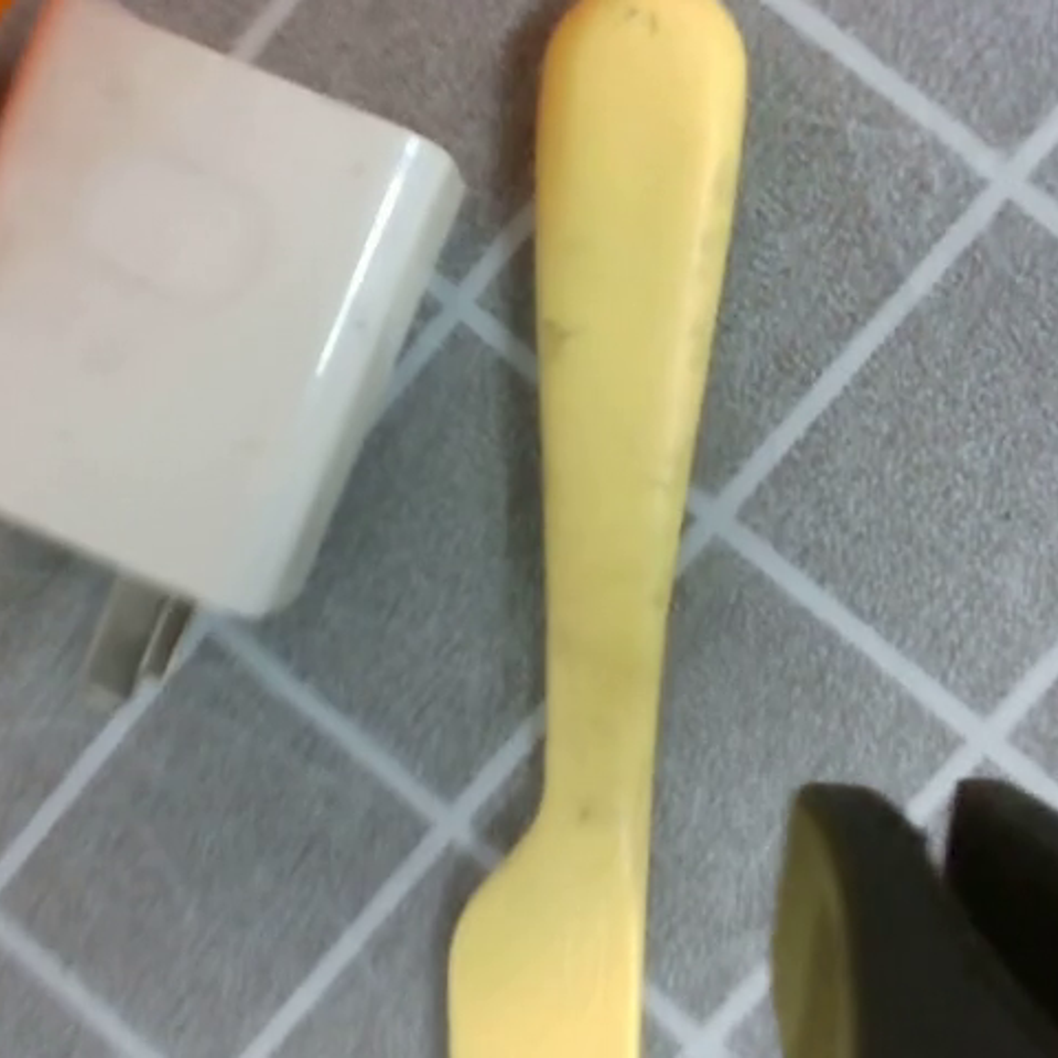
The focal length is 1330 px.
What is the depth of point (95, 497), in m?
0.135
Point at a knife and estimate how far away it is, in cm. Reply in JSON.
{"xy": [620, 554], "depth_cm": 14.9}
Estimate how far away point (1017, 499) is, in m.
0.150
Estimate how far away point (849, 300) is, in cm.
15.1
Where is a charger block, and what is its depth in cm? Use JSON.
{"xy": [168, 309], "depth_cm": 13.3}
